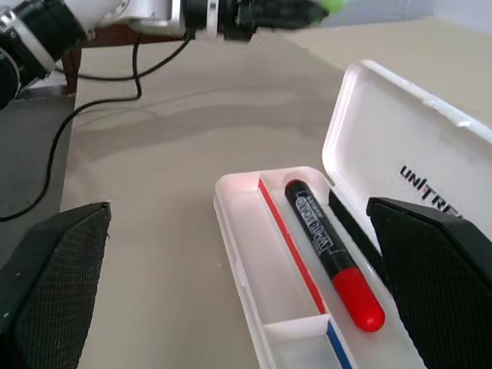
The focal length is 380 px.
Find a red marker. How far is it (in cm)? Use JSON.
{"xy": [364, 309], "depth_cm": 20.8}
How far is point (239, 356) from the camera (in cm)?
20.4
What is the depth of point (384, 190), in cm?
24.5
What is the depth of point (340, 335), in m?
0.196
